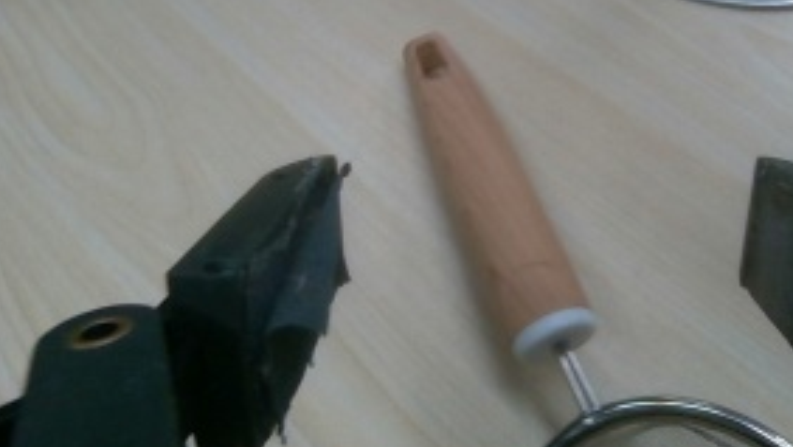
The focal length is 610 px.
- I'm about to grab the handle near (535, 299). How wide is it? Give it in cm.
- I'd estimate 2.3 centimeters.
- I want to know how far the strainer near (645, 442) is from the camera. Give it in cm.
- Its depth is about 14.0 centimeters.
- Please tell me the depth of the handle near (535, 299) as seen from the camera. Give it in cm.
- Close to 14.3 centimeters.
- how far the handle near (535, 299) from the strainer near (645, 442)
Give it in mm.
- About 41 millimeters, straight-line.
